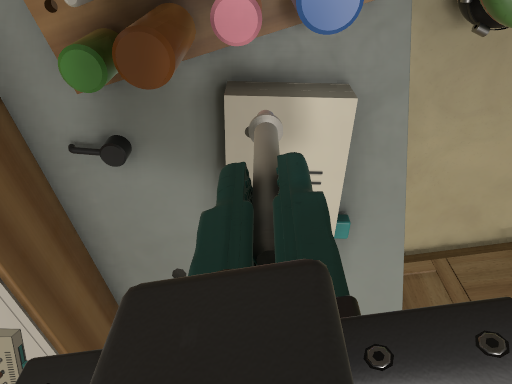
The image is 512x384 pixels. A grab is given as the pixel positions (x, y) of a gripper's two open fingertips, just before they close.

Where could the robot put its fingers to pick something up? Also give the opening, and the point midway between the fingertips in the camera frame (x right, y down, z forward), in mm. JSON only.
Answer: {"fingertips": [[98, 160], [104, 124]], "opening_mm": 46, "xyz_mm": [-165, -52, 415]}

